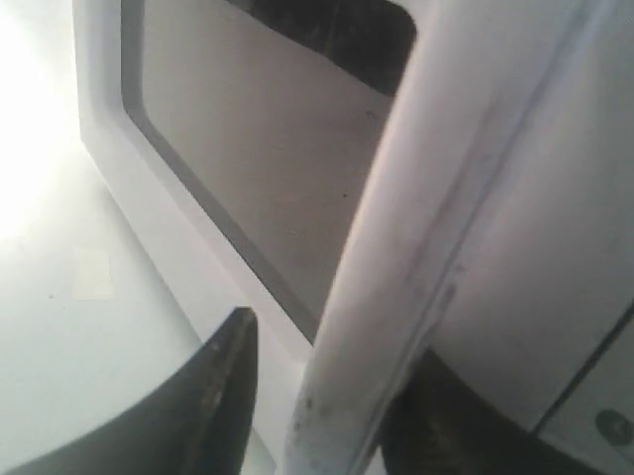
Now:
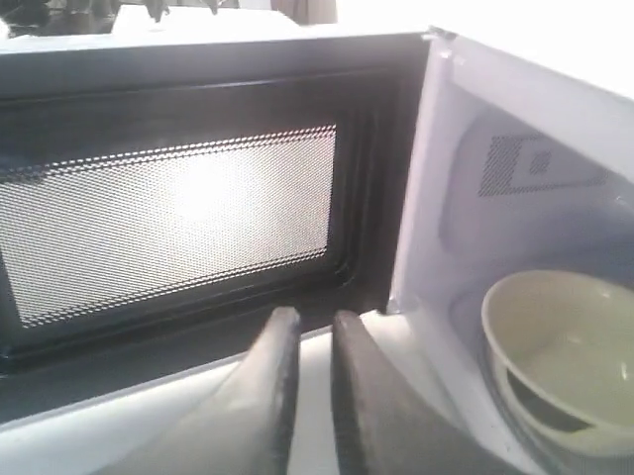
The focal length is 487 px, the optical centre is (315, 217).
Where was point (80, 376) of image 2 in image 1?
out of view
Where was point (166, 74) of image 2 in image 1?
out of view
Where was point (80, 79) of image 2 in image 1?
out of view
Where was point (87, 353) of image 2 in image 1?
out of view
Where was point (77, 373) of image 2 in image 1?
out of view
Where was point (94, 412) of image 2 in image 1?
out of view
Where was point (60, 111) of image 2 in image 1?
out of view
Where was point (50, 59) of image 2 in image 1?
out of view
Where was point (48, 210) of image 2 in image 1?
out of view
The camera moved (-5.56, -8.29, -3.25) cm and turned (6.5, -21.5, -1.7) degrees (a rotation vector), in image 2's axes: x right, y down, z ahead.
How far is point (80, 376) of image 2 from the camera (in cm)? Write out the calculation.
Match in image 1: out of view, so can't triangulate
Depth: about 37.4 cm
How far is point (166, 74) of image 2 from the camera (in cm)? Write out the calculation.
Match in image 1: out of view, so can't triangulate
Depth: about 28.4 cm
